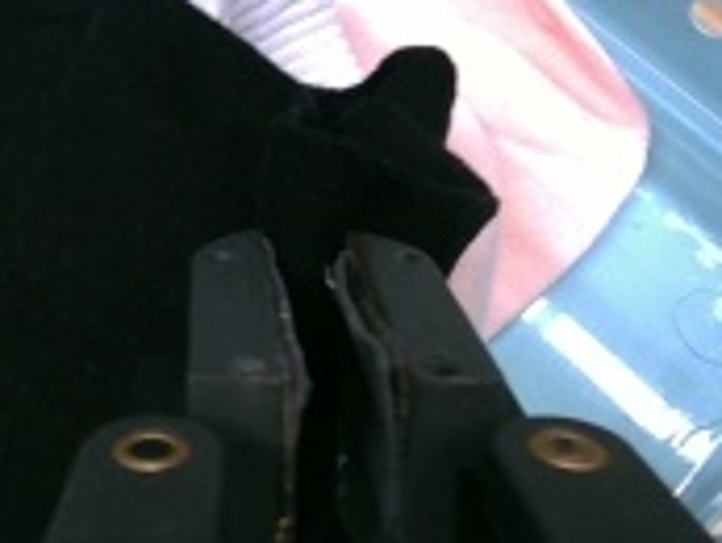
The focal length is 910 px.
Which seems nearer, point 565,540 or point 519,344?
point 565,540

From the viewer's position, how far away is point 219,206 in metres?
0.131

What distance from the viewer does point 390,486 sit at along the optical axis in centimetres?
7.9

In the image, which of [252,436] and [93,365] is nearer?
[252,436]

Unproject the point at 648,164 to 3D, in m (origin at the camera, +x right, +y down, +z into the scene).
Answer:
(0.058, -0.022, 0.197)

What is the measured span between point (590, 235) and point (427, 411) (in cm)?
11.6

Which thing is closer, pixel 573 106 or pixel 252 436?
pixel 252 436

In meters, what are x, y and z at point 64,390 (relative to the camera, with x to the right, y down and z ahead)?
(-0.042, 0.017, 0.125)

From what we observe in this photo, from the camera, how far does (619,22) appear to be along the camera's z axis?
20.1 cm

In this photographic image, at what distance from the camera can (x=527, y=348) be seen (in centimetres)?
18.4

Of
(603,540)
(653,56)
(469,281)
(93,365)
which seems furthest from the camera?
(653,56)

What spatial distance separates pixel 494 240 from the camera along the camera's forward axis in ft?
0.590

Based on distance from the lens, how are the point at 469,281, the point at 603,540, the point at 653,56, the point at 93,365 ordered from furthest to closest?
the point at 653,56 > the point at 469,281 > the point at 93,365 > the point at 603,540

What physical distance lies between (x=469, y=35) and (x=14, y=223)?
0.101 metres

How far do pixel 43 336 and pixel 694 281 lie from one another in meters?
0.128

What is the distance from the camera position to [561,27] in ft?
0.611

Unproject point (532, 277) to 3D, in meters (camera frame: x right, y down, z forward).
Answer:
(0.032, 0.001, 0.183)

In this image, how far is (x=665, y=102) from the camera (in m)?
0.200

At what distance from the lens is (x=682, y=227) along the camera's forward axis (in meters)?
0.194

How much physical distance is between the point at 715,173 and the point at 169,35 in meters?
0.118

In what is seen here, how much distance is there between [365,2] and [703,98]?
0.072m

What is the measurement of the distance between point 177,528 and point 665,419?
140mm

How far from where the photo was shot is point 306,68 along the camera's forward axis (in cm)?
16.6
